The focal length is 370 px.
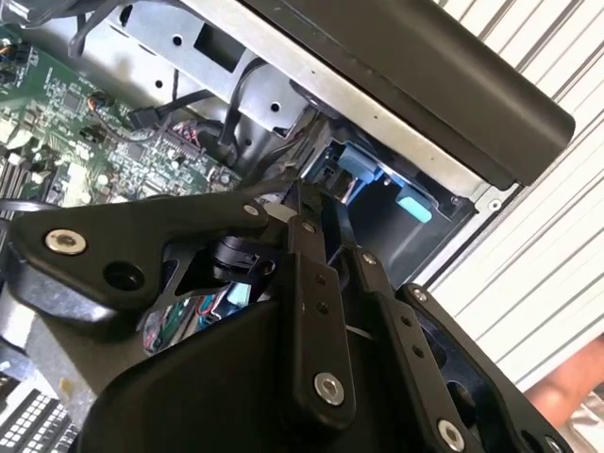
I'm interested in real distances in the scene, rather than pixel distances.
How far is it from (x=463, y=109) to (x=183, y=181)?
23.6cm

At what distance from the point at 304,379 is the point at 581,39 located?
1.103 feet

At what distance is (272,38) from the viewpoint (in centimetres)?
12.9

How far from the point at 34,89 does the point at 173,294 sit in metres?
0.29

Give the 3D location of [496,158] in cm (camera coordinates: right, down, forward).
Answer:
(7.5, -2.6, 14.1)

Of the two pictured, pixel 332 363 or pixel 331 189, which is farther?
pixel 331 189

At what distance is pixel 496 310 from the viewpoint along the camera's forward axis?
37.0 centimetres

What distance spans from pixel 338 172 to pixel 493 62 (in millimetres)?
71

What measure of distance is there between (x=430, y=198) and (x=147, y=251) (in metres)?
0.13

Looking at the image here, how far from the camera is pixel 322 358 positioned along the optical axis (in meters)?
0.07

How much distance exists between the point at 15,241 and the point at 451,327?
10.5 cm

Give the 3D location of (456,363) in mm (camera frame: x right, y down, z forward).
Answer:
(41, 36, 98)

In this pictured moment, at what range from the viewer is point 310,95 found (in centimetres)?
16.5

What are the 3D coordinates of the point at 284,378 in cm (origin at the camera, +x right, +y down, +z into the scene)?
(-0.3, 2.7, 6.5)

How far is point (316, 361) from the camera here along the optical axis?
0.07 m

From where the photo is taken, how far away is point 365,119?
0.14m

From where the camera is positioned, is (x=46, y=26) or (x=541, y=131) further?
(x=46, y=26)

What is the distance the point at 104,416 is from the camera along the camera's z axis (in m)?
0.05

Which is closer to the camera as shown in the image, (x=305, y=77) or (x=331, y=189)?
(x=305, y=77)

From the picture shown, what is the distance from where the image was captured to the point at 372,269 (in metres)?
0.12

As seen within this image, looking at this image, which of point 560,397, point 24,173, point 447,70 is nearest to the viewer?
point 447,70

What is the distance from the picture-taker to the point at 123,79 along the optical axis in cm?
29.2

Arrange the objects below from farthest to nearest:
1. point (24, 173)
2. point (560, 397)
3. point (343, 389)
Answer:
point (560, 397)
point (24, 173)
point (343, 389)
